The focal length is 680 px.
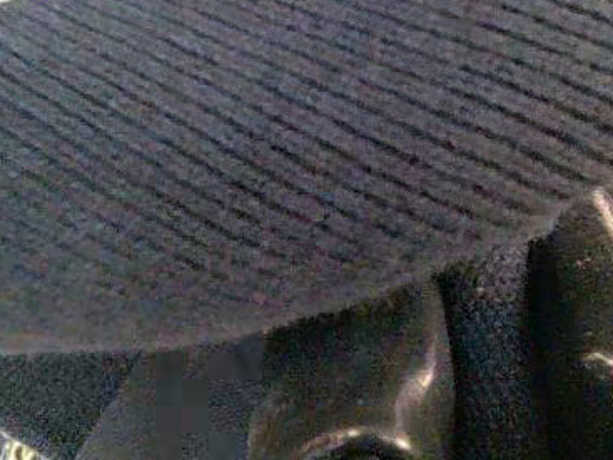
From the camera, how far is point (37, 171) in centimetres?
5.7

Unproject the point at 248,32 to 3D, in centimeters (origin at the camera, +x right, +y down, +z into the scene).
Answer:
(-0.5, -1.6, 5.5)

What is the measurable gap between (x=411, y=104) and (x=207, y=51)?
17mm

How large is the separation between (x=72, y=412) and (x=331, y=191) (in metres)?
0.07

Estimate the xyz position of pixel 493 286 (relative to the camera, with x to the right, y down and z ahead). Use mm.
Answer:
(18, 5, 65)

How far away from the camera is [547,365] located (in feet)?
0.20

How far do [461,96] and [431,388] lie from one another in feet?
0.08

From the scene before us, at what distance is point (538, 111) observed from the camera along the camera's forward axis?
0.174 feet

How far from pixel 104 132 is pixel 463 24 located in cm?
3.1

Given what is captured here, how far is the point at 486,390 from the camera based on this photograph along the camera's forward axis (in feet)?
0.21

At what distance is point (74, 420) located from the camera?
0.350 ft

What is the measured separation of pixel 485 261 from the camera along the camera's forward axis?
6.6 cm

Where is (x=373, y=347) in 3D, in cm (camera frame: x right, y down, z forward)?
(0.6, 1.0, 6.1)

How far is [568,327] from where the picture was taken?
0.06m

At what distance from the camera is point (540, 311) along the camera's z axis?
65 mm

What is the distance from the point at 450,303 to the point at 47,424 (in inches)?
2.75

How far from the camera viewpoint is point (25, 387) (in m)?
0.11

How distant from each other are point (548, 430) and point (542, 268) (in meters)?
0.01
